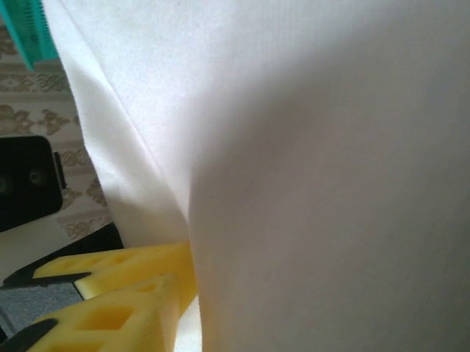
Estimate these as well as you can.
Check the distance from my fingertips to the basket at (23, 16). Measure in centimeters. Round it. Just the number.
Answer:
34
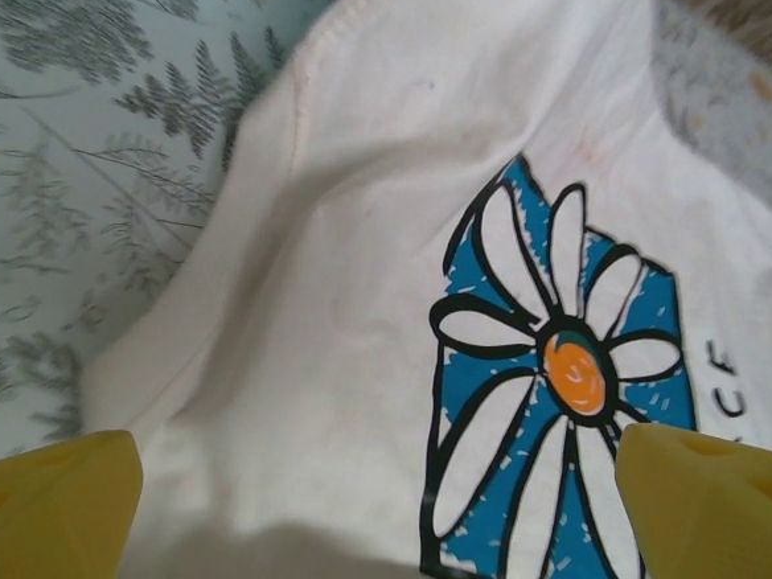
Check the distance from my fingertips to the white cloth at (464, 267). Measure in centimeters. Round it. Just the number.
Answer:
18
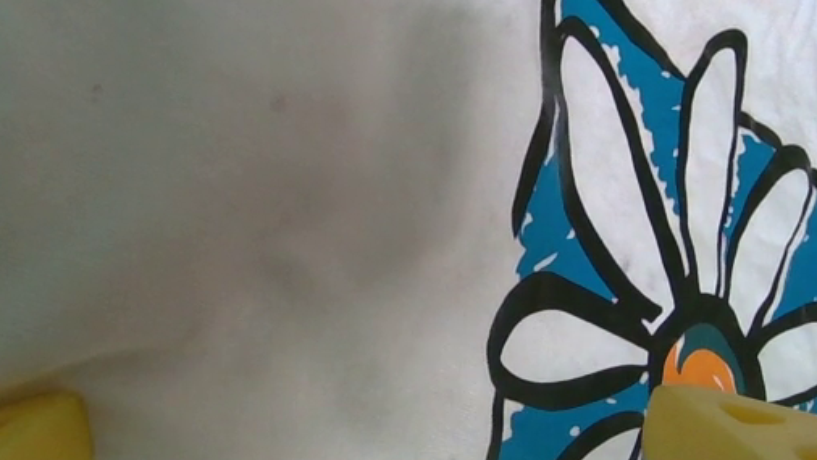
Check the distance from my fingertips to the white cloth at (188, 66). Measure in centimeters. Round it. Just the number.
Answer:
6
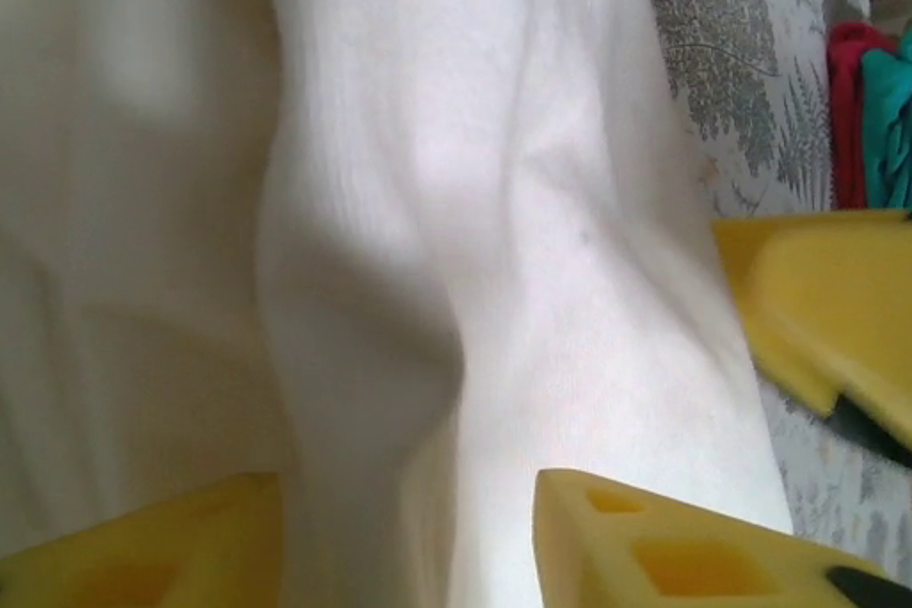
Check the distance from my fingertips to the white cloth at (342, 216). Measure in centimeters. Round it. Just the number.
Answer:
4
